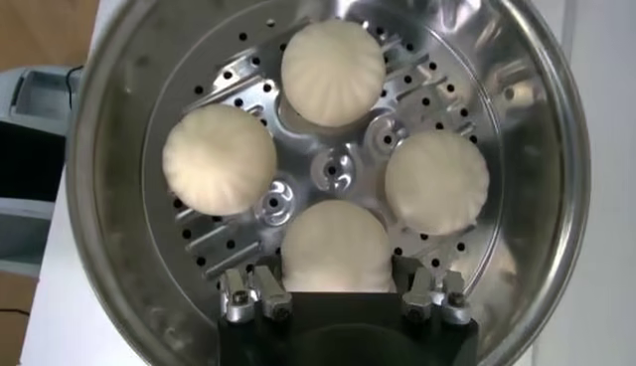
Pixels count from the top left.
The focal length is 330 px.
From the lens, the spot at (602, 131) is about 0.420 m away.
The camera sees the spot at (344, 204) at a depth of 0.237 m.
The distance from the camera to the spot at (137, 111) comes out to 0.219 m.
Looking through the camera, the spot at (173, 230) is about 0.239 m away.
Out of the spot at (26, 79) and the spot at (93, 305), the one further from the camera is the spot at (26, 79).
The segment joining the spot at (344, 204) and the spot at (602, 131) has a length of 0.399 m.
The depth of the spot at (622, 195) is 0.384 m.
